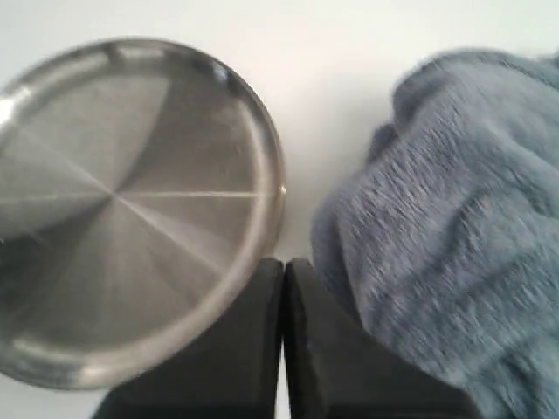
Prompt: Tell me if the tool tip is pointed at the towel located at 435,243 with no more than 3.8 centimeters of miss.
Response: Nope.

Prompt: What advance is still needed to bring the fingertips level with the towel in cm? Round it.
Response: 7 centimeters.

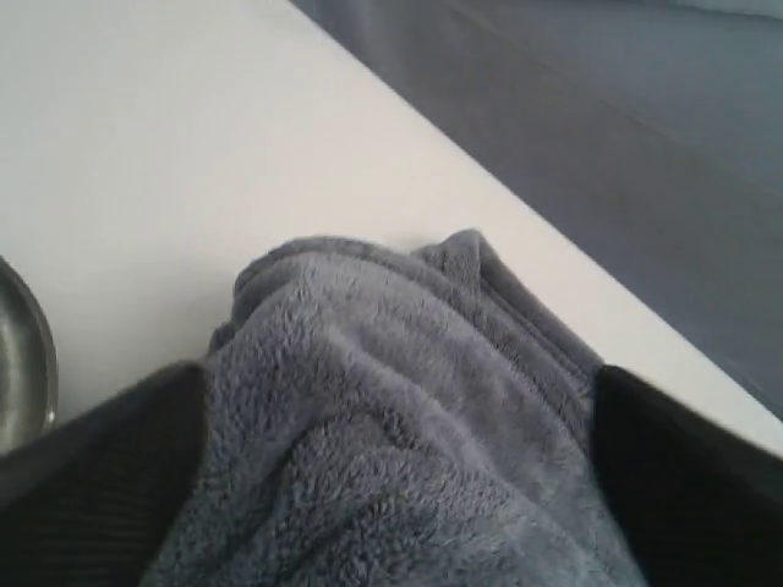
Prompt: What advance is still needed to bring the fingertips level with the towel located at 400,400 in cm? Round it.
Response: 7 centimeters.

